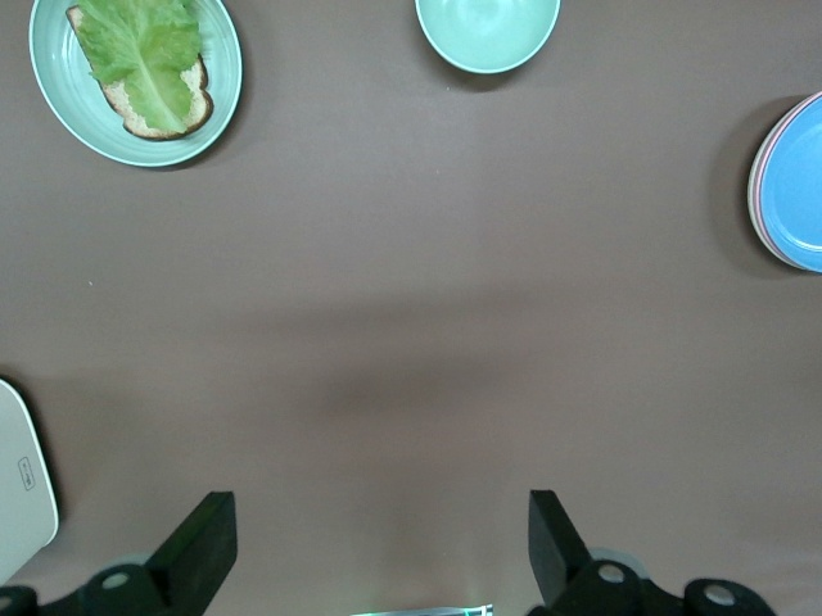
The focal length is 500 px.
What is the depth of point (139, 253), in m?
0.547
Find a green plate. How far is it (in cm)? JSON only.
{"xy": [229, 63], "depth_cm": 49.6}
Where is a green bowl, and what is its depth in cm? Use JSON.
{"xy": [489, 28], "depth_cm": 49.3}
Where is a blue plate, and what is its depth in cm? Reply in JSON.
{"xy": [793, 185], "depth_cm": 54.6}
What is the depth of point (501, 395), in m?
0.601
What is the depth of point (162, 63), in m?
0.475
